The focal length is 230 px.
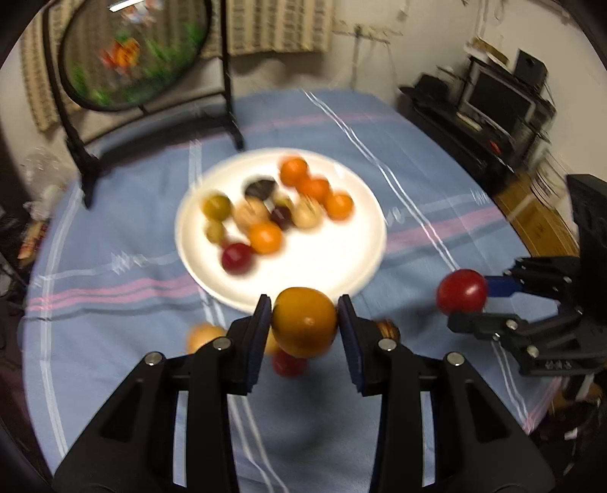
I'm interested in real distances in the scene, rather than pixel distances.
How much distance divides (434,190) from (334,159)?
0.186m

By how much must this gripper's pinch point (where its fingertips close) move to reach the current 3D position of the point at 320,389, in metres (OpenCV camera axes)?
(0.017, 0.107, 0.059)

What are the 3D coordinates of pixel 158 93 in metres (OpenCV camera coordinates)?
(-0.264, -0.267, 0.300)

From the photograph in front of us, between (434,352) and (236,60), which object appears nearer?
(434,352)

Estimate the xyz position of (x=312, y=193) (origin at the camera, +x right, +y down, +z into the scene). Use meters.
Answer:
(0.011, -0.060, 0.295)

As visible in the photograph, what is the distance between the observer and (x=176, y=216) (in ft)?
0.978

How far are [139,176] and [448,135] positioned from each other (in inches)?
46.43

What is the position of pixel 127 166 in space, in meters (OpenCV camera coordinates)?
(-0.371, -0.157, 0.371)

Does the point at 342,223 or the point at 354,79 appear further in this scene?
the point at 354,79

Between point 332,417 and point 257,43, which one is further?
point 257,43

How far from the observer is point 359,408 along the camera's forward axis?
176 millimetres

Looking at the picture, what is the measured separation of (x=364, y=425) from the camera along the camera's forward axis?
165 mm

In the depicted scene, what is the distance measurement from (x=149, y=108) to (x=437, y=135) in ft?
3.857

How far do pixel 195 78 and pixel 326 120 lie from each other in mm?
765

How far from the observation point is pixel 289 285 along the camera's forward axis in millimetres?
248

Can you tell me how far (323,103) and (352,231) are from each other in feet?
1.313

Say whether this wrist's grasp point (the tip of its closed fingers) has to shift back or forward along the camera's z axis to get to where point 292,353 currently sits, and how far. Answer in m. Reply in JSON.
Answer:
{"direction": "back", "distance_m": 0.019}

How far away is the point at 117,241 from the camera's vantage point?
0.264 meters

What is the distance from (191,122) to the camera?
0.382 meters

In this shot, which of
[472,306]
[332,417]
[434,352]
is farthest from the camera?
[434,352]

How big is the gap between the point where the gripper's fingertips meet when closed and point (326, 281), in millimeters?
127

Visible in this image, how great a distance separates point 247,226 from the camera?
0.265 meters

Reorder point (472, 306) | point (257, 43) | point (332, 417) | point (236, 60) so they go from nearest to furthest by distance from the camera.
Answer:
point (472, 306) → point (332, 417) → point (257, 43) → point (236, 60)

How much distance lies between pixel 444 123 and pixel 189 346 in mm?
1245

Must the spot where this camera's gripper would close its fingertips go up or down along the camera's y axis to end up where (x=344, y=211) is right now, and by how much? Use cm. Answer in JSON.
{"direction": "up", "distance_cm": 7.1}

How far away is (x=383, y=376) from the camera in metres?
0.065

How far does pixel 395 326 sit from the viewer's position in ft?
0.705
